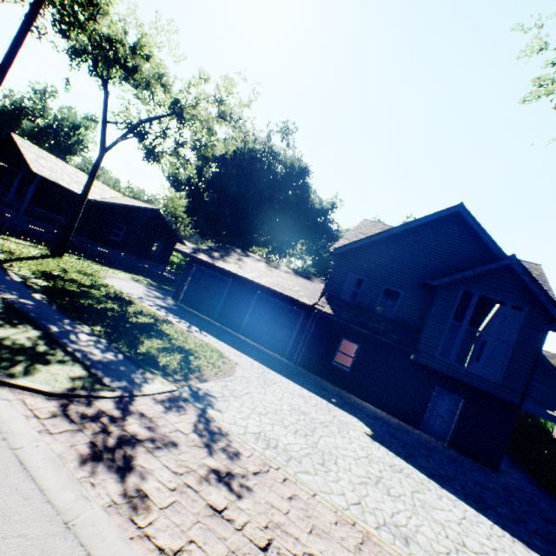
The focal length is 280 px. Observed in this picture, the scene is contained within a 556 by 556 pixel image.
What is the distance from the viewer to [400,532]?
17.4 feet

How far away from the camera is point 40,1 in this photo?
7547 mm

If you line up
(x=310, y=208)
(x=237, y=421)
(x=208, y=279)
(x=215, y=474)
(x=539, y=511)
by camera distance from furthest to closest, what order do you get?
(x=310, y=208) > (x=208, y=279) > (x=539, y=511) > (x=237, y=421) > (x=215, y=474)

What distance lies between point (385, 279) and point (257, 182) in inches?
1370

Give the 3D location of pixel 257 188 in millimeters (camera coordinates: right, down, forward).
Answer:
(-3190, -14049, 43438)

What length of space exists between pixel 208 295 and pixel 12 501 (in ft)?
53.4

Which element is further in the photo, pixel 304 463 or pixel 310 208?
pixel 310 208

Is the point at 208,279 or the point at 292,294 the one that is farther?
the point at 208,279

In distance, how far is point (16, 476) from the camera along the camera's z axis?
3285mm

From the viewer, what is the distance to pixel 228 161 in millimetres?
42344

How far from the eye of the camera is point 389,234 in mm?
15289

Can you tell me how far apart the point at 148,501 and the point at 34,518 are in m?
1.20

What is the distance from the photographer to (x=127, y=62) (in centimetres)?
1933

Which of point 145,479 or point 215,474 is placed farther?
point 215,474

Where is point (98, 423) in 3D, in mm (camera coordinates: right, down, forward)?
(-3015, 2445, 4672)

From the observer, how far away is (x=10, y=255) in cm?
1286

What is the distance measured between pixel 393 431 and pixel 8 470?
12097mm

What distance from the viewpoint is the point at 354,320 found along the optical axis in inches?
565

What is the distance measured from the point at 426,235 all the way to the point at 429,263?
155cm

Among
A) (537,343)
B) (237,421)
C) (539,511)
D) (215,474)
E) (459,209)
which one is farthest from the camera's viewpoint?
(459,209)

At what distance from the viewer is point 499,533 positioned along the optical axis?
686 centimetres

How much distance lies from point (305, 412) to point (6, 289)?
33.3 ft

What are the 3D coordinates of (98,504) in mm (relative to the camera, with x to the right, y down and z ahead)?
(-2172, 2740, 3365)
